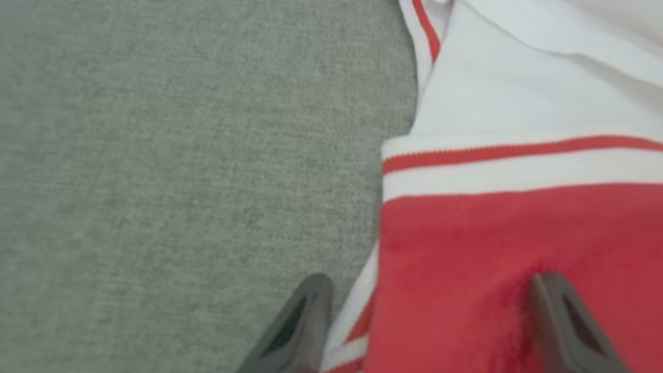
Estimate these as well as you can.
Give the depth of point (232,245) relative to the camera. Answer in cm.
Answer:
It's 11.3 centimetres away.
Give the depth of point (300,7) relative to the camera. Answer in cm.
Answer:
It's 17.8 centimetres away.
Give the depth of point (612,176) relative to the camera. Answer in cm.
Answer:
It's 11.8 centimetres away.
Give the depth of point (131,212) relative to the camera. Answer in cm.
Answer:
It's 11.8 centimetres away.
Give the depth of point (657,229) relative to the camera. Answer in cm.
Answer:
It's 11.0 centimetres away.
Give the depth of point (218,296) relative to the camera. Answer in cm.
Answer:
It's 10.5 centimetres away.
